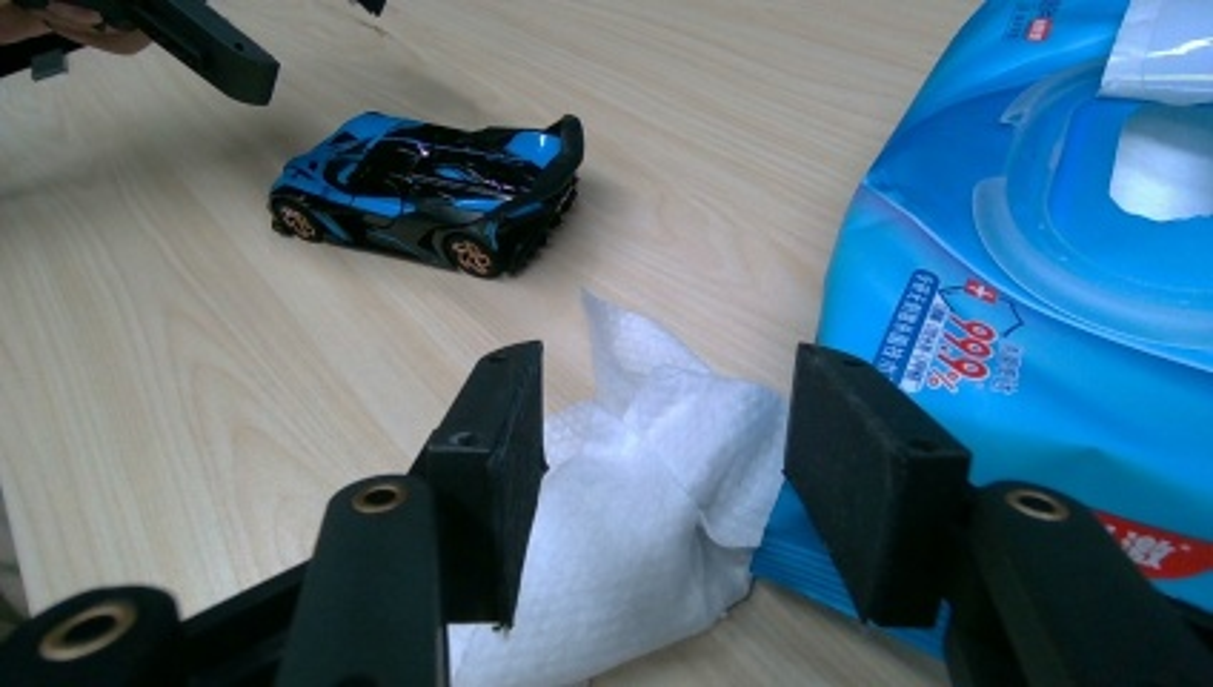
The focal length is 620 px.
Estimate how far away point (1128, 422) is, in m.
0.11
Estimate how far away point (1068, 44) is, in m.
0.18
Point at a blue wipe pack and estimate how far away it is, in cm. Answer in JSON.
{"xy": [1022, 276], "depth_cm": 13.9}
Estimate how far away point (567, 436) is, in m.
0.18
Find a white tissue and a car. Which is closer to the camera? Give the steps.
White tissue: at (662, 479), depth ≈ 15.2 cm
Car: at (444, 196), depth ≈ 24.0 cm
Comparison: 15.2 < 24.0
Answer: white tissue
